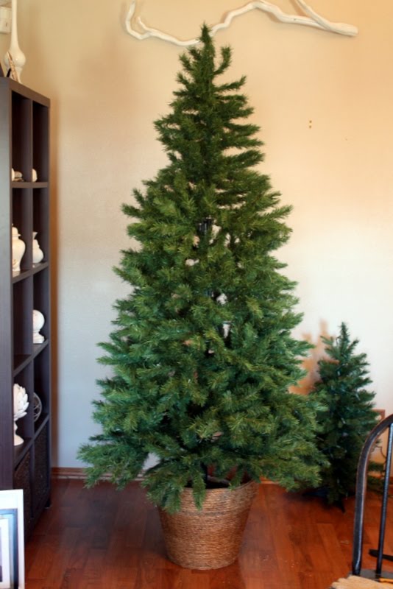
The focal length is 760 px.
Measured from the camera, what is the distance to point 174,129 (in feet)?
8.79

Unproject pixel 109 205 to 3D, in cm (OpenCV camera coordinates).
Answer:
(-41, -42, 358)

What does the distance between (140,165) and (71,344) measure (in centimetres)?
92

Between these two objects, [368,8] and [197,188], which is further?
[368,8]

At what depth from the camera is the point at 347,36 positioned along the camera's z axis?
345 cm

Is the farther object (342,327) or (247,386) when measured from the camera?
(342,327)

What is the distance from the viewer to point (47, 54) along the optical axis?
3.50 metres

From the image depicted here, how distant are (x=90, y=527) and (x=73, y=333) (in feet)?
3.06

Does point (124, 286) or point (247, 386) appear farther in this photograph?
point (124, 286)

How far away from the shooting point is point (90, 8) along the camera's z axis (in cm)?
347

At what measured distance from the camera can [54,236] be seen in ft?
11.8

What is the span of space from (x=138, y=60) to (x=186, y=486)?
194 centimetres

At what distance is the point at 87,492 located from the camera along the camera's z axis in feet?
11.6

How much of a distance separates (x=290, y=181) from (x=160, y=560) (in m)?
1.77

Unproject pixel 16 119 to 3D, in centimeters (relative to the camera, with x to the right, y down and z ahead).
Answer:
(-68, -66, 285)

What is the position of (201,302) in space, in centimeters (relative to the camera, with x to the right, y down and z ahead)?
(2, 3, 260)

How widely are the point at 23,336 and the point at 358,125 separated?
180 centimetres

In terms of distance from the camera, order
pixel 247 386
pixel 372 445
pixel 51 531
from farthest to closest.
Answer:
pixel 51 531, pixel 247 386, pixel 372 445

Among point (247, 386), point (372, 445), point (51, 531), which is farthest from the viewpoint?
point (51, 531)

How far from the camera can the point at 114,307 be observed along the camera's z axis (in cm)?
275

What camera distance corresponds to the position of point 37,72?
3512 millimetres

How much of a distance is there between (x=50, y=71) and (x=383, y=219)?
1.70m

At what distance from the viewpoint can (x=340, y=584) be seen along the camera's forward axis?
1.88 metres
